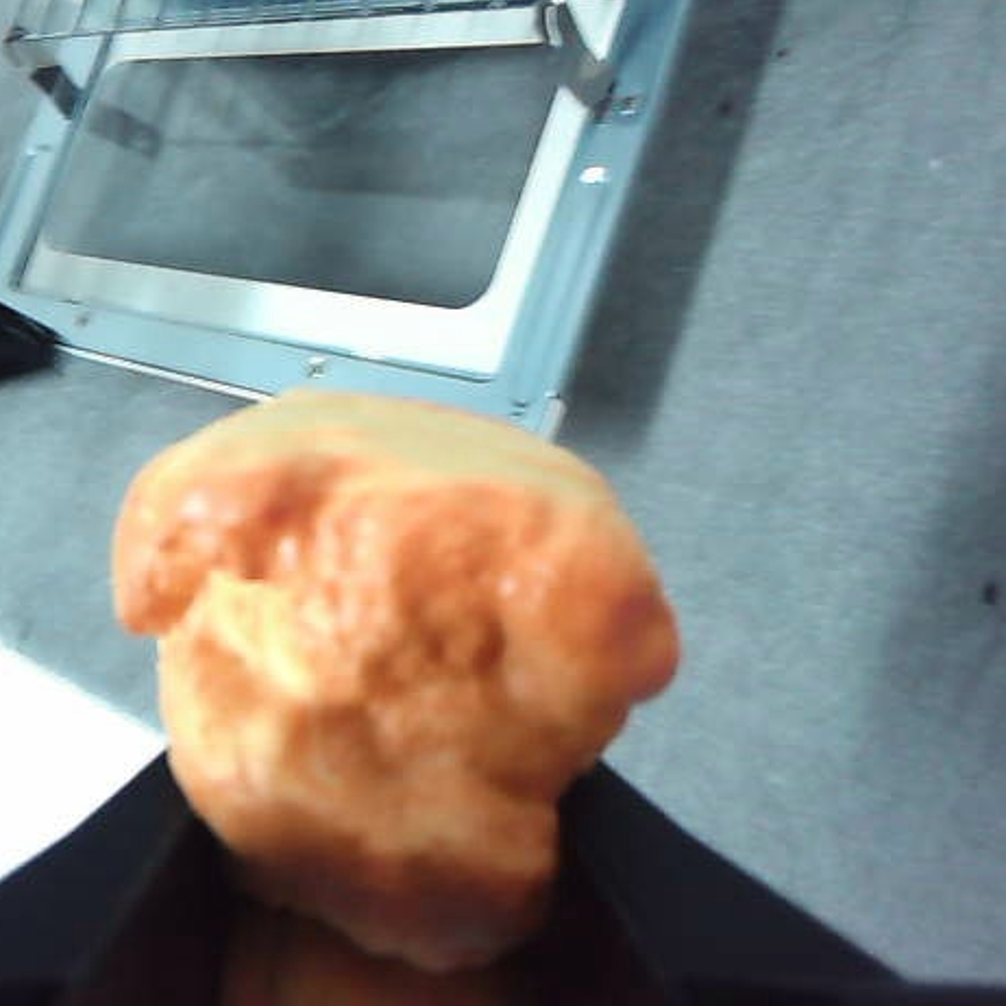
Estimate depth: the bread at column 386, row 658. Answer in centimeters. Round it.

8

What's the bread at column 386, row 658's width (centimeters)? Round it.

5

